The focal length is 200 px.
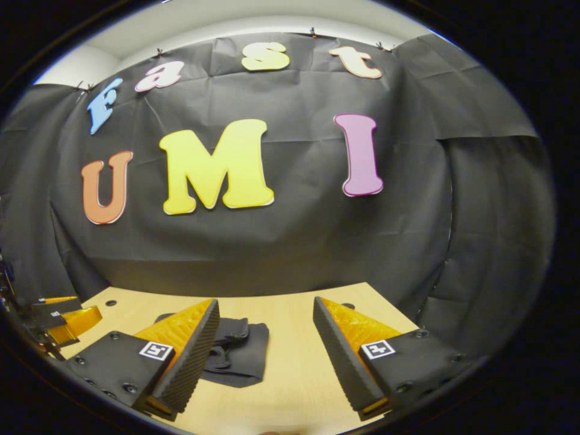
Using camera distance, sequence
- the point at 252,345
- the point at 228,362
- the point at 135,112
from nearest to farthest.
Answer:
the point at 228,362 → the point at 252,345 → the point at 135,112

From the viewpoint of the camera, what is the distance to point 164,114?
0.498m

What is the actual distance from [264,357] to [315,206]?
19.34 inches

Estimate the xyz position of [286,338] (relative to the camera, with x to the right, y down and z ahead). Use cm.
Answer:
(0.3, 35.1, 40.9)

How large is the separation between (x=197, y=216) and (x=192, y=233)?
2.57 inches

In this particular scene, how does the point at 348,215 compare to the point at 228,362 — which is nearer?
the point at 228,362

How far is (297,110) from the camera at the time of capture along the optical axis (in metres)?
0.571

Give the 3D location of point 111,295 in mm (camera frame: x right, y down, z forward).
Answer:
(-758, 387, 496)

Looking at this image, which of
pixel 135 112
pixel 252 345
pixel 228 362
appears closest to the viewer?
pixel 228 362

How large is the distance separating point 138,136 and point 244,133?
1.380 ft

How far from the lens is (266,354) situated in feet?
1.109

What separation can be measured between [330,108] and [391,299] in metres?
0.881

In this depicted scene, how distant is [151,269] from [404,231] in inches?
38.89

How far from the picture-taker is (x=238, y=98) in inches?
21.41

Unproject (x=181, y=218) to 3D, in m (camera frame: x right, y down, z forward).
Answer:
(-0.345, 0.002, 0.548)

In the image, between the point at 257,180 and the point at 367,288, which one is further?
the point at 367,288

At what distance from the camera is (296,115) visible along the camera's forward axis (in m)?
0.570

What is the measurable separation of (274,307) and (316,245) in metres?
0.275

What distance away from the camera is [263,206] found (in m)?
0.572

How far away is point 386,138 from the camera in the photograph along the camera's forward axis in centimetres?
60.3

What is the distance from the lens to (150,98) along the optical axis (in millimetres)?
475

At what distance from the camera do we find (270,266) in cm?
62.4

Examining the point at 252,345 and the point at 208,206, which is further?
the point at 208,206
